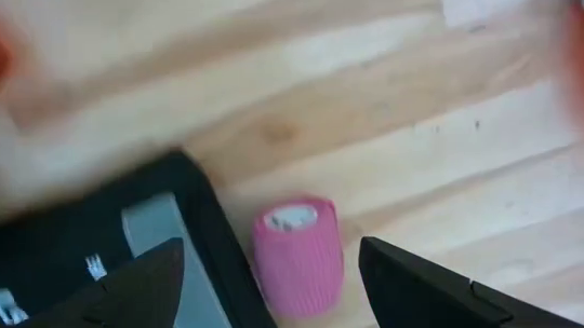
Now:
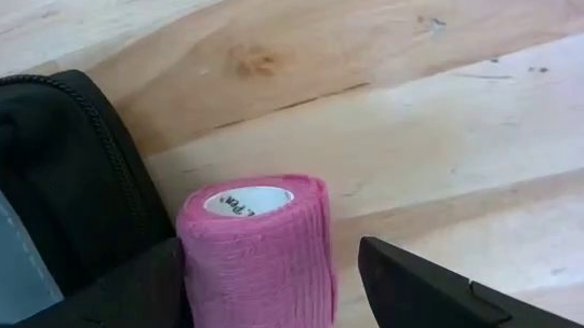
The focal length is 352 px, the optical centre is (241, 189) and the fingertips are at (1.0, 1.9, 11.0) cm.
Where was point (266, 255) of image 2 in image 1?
[306, 250]
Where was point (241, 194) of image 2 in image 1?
[285, 211]
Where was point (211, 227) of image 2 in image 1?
[275, 237]
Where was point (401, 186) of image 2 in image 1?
[370, 196]
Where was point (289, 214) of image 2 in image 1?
[317, 225]
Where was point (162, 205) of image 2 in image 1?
[228, 221]
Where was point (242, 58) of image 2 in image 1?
[274, 131]
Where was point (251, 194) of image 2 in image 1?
[290, 211]
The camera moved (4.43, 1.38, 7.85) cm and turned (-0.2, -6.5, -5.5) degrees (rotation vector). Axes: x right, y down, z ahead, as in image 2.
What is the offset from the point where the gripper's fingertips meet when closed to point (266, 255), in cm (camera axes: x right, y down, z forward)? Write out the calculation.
Match in image 1: (306, 250)
Lens distortion: small
With the camera's turn undone = (306, 250) rotated by (0.2, 6.5, 5.5) degrees = (342, 258)
Parallax in x = 342 - 266 = 76 px
Pixels from centre = 342 - 241 = 101 px
Depth = (focal length · move right - pixels from centre · move ahead) / parallax = (352 · 4.43 - 101 · 7.85) / 76 = (1559.36 - 792.85) / 76 = 766.51 / 76 = 10.1 cm
Right of the camera = (x - centre x) · depth / focal length = (266 - 241) · 10.1 / 352 = 0.7 cm
Down from the camera = (y - centre y) · depth / focal length = (255 - 189) · 10.1 / 352 = 1.9 cm
From the fingertips = (right, down, depth) - fingertips = (0.7, 1.9, 10.1) - (1.0, 1.9, 11.0) = (-0.3, 0.0, -0.9) cm
Is that point where the fingertips would close? yes
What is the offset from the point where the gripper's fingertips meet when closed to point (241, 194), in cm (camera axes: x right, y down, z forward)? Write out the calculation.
Match in image 1: (285, 211)
Lens distortion: small
With the camera's turn undone = (285, 211) rotated by (0.2, 6.5, 5.5) degrees = (324, 216)
Parallax in x = 324 - 241 = 83 px
Pixels from centre = 324 - 241 = 83 px
Depth = (focal length · move right - pixels from centre · move ahead) / parallax = (352 · 4.43 - 83 · 7.85) / 83 = (1559.36 - 651.55) / 83 = 907.81 / 83 = 10.9 cm
Right of the camera = (x - centre x) · depth / focal length = (241 - 241) · 10.9 / 352 = 0.0 cm
Down from the camera = (y - centre y) · depth / focal length = (194 - 189) · 10.9 / 352 = 0.2 cm
From the fingertips = (right, down, depth) - fingertips = (0.0, 0.2, 10.9) - (1.0, 1.9, 11.0) = (-1.0, -1.7, -0.1) cm
Is that point where the fingertips would close? maybe
